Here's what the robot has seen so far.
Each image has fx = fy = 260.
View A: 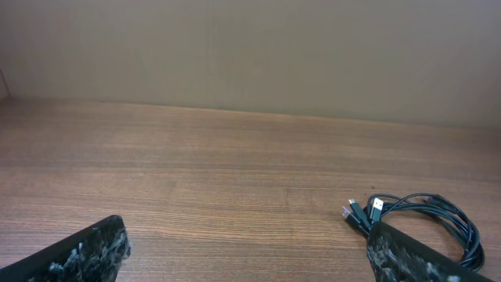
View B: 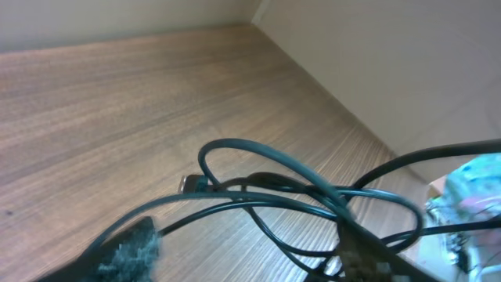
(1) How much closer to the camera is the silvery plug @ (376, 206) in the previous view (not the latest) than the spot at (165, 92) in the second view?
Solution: 195 mm
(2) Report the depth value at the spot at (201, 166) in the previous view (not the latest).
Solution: about 415 mm
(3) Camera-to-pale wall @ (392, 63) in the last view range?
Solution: about 705 mm
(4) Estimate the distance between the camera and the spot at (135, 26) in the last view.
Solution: about 578 mm
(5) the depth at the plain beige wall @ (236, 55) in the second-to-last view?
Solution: about 570 mm
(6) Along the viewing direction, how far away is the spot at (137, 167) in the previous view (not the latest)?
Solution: about 400 mm
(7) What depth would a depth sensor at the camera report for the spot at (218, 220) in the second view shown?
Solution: about 404 mm
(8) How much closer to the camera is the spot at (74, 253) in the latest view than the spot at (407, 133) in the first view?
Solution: 292 mm
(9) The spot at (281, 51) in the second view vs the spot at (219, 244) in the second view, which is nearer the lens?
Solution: the spot at (219, 244) in the second view
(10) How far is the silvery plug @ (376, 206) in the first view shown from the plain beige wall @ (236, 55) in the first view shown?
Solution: about 419 mm
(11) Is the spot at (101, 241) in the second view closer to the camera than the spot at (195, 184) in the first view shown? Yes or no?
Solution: yes
